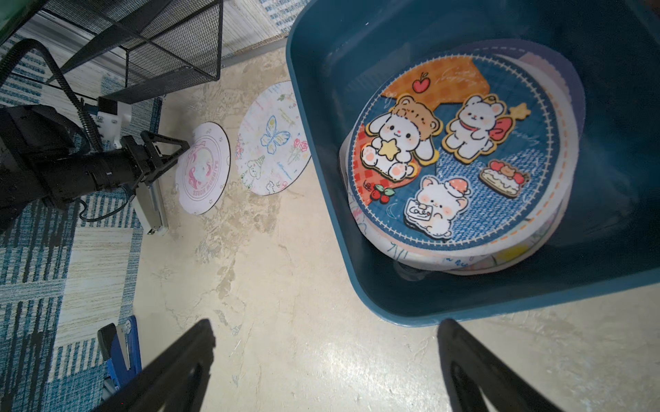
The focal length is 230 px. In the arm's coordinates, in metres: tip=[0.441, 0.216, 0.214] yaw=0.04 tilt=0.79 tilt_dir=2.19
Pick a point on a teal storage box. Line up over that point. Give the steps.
Teal storage box: pixel (322, 107)
Where the gripper would land: (406, 283)
Error right in the image ≈ -0.099 m
Error up in the image ≈ 0.210 m
Image right, in the arm's axes = (cos(yaw), sin(yaw)) = (cos(0.04), sin(0.04)) = (0.999, 0.040)
Image up, in the arm's axes = (-sin(yaw), cos(yaw)) = (-0.040, 0.999)
Move = error right * image right + error up * image up = -0.099 * (0.999, 0.040) + 0.210 * (-0.040, 0.999) = (-0.107, 0.206) m
New position = tip + move = (0.441, 0.216) + (-0.107, 0.206) = (0.334, 0.422) m
Distance to move = sqrt((-0.107)^2 + 0.206^2) = 0.232 m
Lined up before the move (within 0.02 m)? 0.232 >= 0.02, so no
